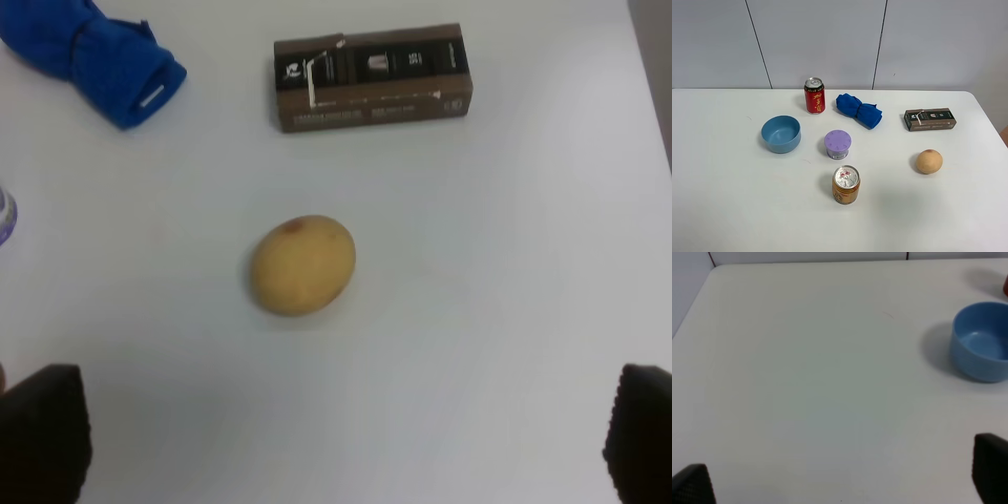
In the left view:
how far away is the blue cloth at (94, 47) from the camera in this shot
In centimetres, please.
48.5cm

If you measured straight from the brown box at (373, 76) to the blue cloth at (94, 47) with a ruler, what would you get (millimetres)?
212mm

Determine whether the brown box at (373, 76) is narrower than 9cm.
Yep

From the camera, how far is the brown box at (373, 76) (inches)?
18.7in

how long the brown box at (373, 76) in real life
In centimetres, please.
14.4cm

